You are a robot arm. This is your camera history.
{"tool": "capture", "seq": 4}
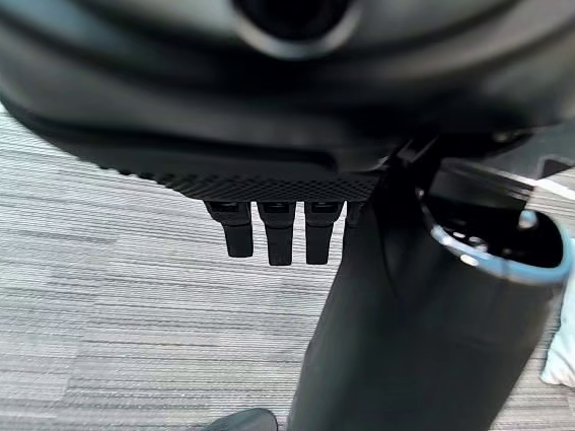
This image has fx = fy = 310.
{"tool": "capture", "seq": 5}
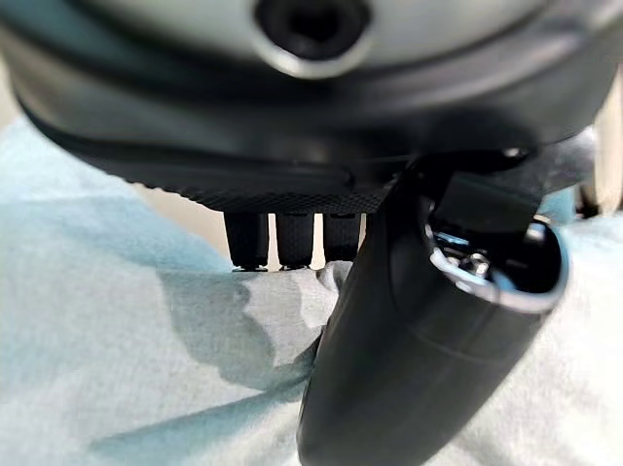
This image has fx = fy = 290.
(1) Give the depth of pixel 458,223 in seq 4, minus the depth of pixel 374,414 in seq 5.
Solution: -2.5 cm.
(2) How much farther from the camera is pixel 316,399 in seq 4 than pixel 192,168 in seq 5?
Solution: 3.3 cm.
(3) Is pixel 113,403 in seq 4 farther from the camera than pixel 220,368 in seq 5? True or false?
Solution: True.
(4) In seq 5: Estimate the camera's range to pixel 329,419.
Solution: 9.7 cm.
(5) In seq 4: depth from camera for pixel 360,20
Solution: 4.4 cm.
